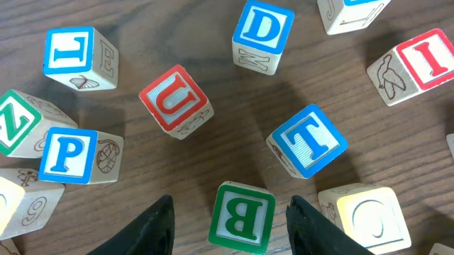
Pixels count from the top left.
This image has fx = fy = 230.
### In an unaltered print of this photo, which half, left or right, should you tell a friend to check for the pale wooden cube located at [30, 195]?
Left

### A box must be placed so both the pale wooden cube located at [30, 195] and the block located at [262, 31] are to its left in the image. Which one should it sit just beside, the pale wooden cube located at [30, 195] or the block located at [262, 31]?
The block

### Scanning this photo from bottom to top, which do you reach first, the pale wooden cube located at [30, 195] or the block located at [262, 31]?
The pale wooden cube

